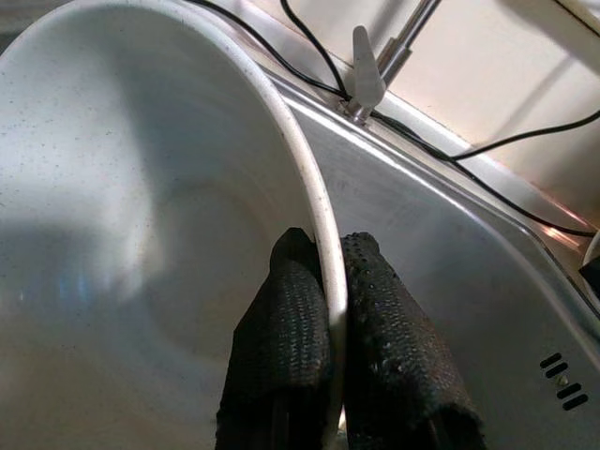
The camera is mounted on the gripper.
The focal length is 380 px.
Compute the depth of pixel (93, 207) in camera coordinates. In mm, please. 144
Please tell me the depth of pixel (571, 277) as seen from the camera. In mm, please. 417
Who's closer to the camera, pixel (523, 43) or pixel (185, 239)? pixel (185, 239)
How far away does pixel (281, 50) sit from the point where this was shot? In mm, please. 431
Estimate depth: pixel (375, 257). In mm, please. 75
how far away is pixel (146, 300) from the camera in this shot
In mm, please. 146
